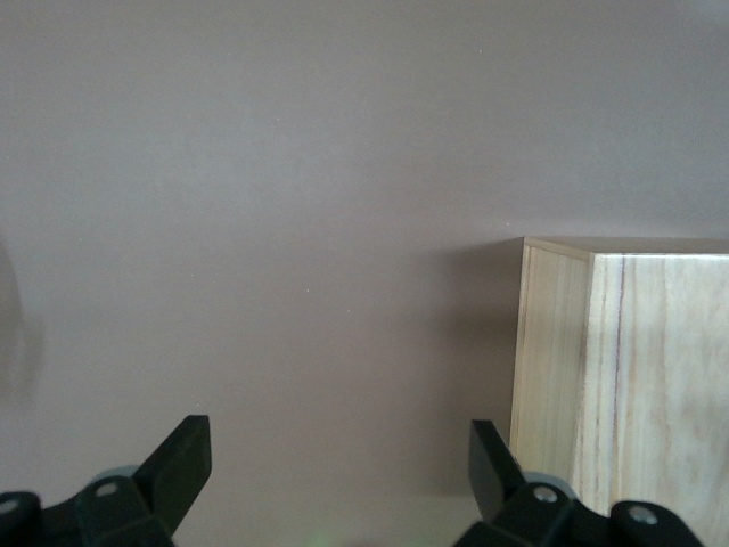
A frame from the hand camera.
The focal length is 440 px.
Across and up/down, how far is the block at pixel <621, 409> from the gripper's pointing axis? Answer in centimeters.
Move 26.2 cm to the right and 9.2 cm down.
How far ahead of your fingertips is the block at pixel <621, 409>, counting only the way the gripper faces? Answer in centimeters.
Approximately 26.6 cm.
